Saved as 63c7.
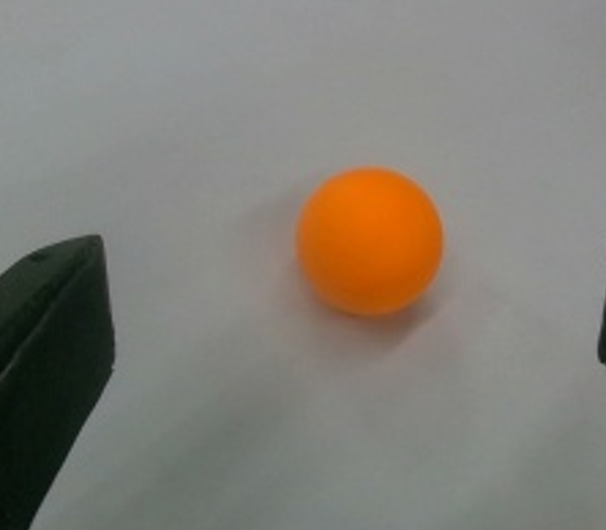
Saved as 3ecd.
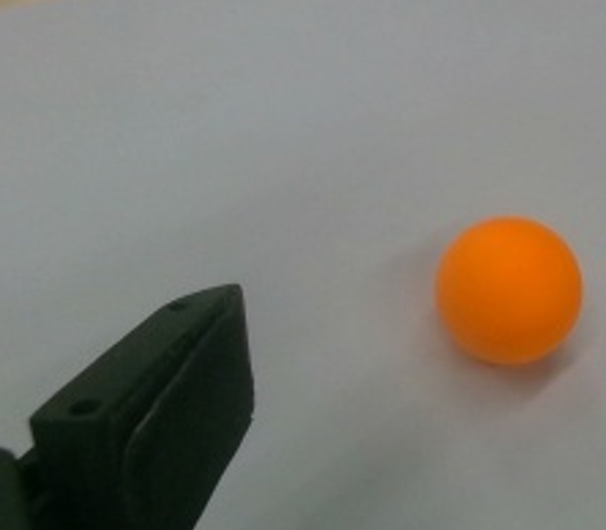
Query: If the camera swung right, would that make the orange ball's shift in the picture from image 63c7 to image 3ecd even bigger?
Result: no
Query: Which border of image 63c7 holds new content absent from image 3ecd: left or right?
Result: right
